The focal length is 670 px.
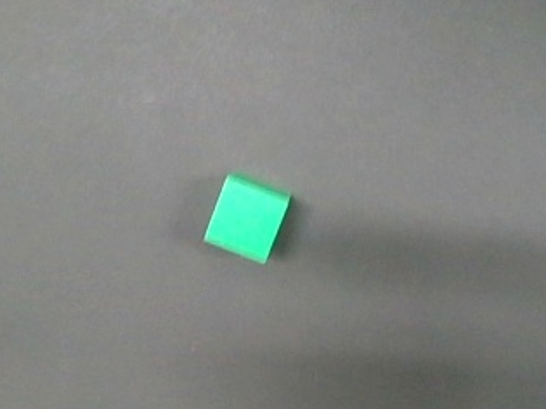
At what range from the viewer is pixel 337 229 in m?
0.386

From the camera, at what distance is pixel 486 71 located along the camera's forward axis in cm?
37.0

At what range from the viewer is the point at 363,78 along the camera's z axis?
0.374 m

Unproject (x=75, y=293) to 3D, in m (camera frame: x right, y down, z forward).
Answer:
(-0.117, 0.053, 0.399)

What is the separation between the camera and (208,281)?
1.294 feet

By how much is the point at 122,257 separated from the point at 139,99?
91mm

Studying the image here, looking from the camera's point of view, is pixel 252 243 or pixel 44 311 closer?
pixel 252 243

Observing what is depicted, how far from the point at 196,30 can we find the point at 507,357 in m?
0.260

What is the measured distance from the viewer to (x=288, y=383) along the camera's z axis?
40.0 centimetres

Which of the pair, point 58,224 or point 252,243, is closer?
point 252,243

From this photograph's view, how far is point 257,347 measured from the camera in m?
0.398

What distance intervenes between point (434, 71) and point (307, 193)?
9.6cm

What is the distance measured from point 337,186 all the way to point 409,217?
45 millimetres

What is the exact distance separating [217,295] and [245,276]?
2.0 cm

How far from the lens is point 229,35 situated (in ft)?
1.232

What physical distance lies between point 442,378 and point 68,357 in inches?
8.93

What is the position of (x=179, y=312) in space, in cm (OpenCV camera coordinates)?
(-5.5, 6.5, 39.8)

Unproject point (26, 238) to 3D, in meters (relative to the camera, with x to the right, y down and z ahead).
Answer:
(-0.143, 0.020, 0.396)

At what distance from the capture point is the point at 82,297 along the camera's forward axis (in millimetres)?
399

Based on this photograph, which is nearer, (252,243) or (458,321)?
(252,243)

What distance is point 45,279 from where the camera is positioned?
39.9 cm
